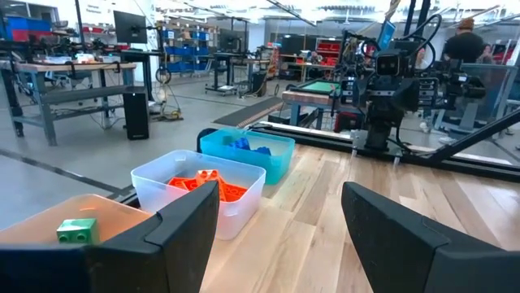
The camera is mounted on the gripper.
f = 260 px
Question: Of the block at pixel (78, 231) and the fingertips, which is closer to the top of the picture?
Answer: The fingertips are closer to the top edge than the block at pixel (78, 231).

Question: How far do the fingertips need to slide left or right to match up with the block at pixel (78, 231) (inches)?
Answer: The TCP must translate sideways to align with the block at pixel (78, 231), by 7.8 in to the left.

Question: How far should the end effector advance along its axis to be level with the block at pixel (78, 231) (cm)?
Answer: In the pointing direction, the distance still to close between the jaws and the block at pixel (78, 231) is 12.3 cm.

